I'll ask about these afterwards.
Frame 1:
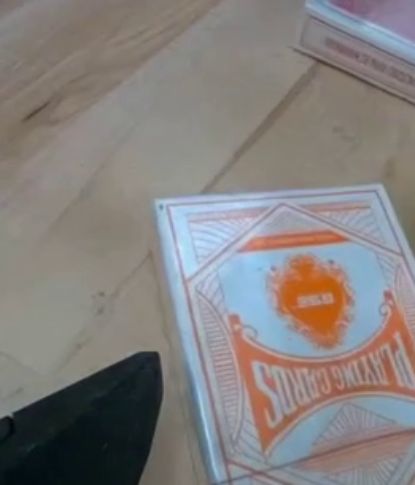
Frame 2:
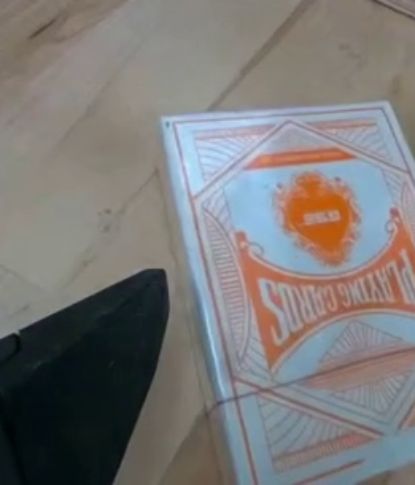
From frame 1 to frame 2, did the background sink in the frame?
no

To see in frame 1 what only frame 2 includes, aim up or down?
down

